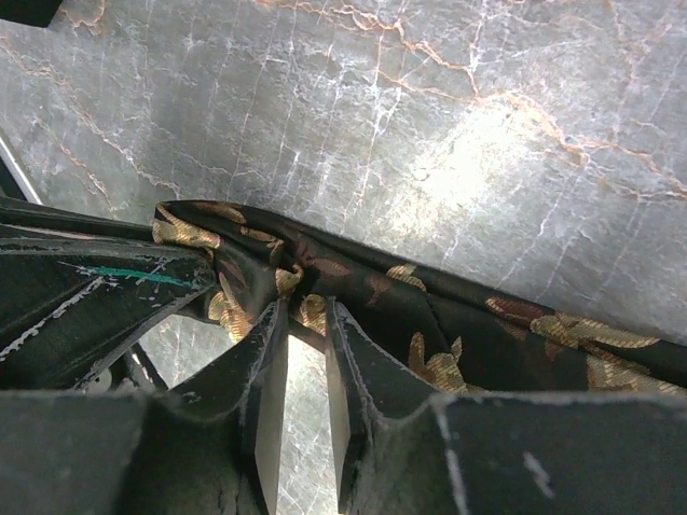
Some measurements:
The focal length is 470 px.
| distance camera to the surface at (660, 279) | 11.5 centimeters |
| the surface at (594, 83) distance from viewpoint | 11.5 centimeters |
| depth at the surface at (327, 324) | 13.9 centimeters |
